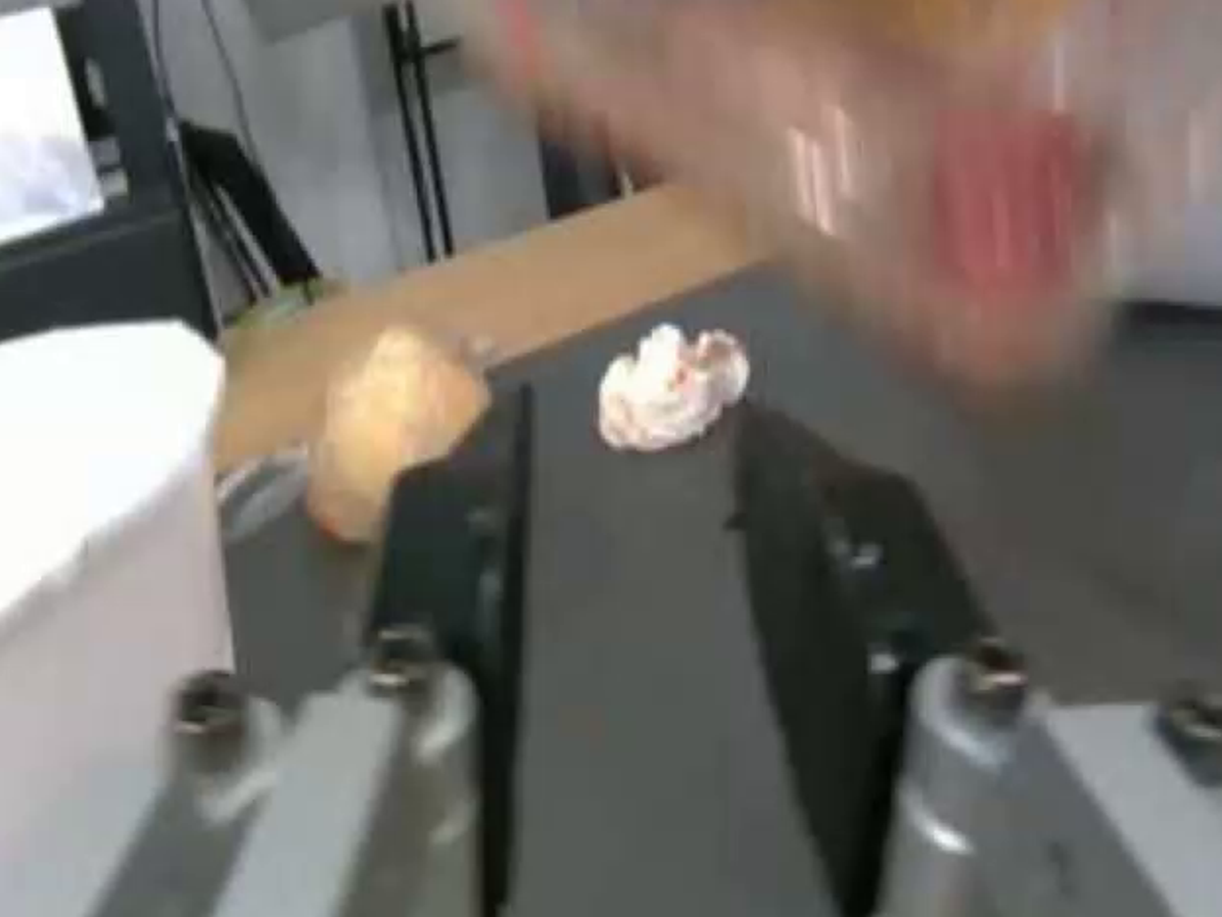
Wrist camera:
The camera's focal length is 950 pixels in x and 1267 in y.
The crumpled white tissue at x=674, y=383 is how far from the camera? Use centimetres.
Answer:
40.1
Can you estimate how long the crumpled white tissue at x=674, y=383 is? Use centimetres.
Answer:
6.7
